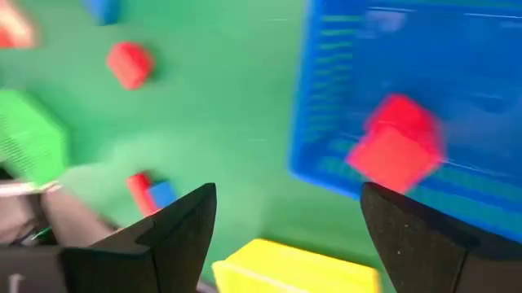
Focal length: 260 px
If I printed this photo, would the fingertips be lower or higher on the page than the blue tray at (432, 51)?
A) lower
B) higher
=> A
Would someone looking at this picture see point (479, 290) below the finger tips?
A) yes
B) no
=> A
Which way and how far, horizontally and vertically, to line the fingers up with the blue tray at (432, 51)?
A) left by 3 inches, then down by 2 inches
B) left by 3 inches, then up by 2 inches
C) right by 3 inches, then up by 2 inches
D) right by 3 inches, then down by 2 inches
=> C
